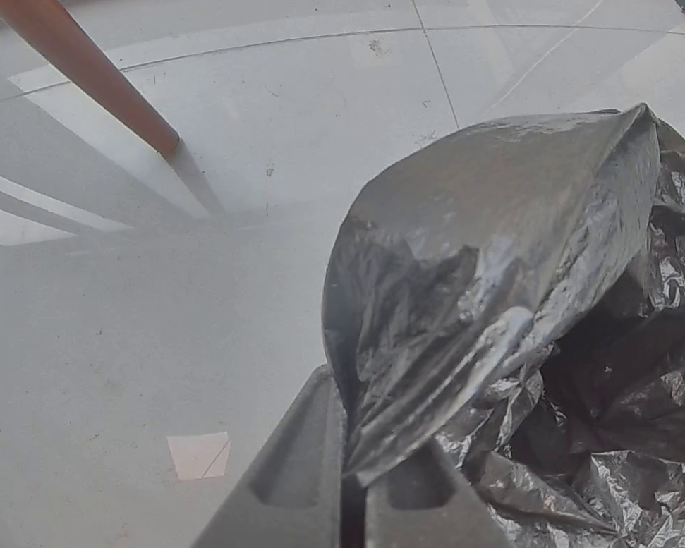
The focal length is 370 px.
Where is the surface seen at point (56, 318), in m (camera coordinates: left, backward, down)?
(0.283, -0.317, 0.059)

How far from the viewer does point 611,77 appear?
0.413m

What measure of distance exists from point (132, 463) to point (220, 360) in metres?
0.142

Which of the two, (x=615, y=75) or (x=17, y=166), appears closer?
(x=17, y=166)

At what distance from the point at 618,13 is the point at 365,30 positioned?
1.569ft

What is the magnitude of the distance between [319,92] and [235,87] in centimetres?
9.1

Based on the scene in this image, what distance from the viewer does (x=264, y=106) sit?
0.349 meters

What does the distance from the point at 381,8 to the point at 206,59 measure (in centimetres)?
22.3

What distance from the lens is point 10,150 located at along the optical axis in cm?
31.0

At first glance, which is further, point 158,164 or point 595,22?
point 595,22

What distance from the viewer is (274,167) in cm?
34.9

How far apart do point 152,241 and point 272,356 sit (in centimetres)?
15.8

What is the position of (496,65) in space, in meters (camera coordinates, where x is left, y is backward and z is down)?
(-0.197, -0.386, -0.250)

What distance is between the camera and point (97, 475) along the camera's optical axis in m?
0.315

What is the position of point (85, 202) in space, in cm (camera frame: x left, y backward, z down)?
(26.3, -32.3, -6.0)

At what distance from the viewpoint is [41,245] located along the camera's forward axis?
1.036 feet

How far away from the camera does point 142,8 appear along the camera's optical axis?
0.330 m

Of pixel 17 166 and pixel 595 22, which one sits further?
pixel 595 22

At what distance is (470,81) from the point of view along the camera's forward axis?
38.0 cm

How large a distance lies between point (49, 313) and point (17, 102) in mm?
252

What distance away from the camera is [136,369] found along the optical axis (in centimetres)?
32.7
